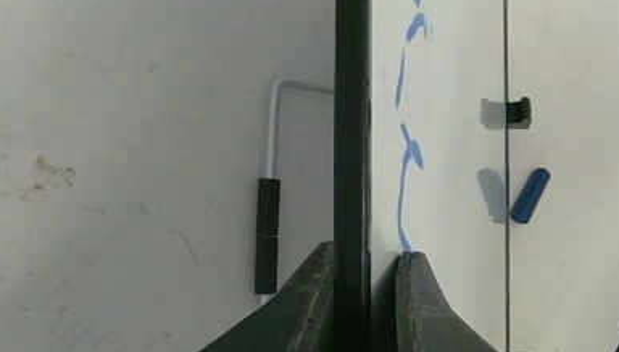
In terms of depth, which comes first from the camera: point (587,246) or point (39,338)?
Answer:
Point (39,338) sits closer.
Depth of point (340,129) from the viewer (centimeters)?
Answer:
Roughly 11.9 centimeters from the viewpoint.
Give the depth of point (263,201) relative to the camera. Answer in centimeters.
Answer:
Somewhere near 32.8 centimeters.
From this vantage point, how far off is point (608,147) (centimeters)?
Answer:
That's 49.6 centimeters.
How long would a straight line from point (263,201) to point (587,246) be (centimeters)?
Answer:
roughly 26.5 centimeters
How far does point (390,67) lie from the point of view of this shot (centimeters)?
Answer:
Roughly 13.4 centimeters from the viewpoint.
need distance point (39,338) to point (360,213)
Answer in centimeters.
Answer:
I'd say 19.8 centimeters.
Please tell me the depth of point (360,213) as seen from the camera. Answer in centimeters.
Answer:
About 11.6 centimeters from the camera.
